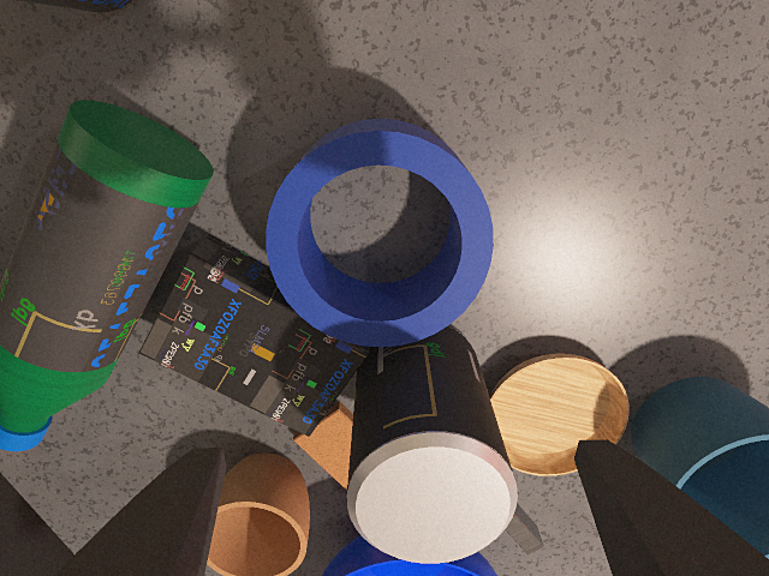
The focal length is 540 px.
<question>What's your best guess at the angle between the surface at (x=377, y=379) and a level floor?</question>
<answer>90 deg</answer>
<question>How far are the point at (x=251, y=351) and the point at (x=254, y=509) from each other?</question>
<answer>0.15 m</answer>
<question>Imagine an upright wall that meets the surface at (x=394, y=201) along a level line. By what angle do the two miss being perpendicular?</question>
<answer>0 deg</answer>
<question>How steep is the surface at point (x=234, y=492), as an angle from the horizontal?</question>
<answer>88 deg</answer>
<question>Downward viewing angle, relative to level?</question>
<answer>67 deg</answer>
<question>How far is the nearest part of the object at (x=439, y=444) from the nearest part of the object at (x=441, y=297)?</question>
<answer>0.01 m</answer>
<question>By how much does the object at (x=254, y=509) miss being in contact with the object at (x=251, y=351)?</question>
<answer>0.04 m</answer>
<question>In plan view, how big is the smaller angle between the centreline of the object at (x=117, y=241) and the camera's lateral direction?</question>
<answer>57 deg</answer>
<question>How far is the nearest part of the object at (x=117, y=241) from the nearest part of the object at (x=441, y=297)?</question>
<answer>0.03 m</answer>
